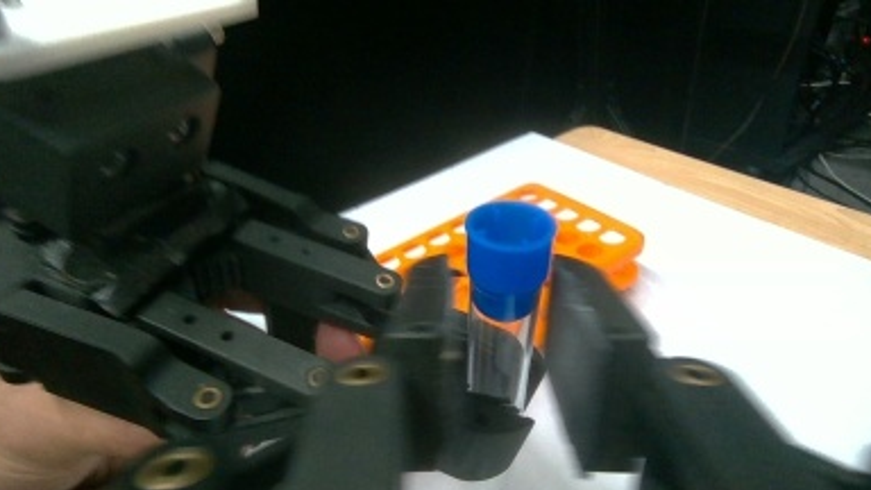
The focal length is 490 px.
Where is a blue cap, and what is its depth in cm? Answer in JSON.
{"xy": [509, 227], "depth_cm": 7.7}
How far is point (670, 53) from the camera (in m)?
1.42
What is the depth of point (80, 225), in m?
0.12
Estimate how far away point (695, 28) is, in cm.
134.5
